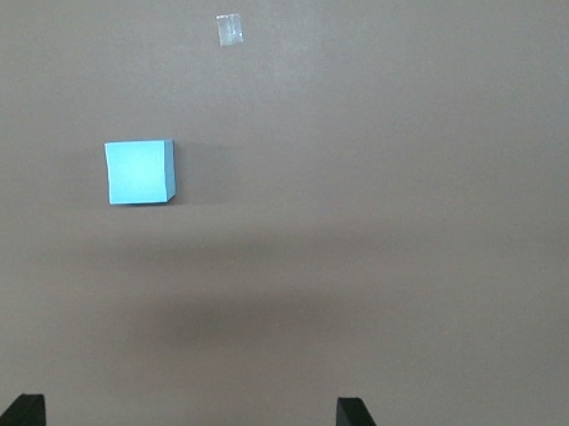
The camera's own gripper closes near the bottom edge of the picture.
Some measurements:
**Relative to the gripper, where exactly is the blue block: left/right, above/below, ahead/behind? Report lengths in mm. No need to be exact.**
left by 76 millimetres, up by 89 millimetres, forward by 342 millimetres

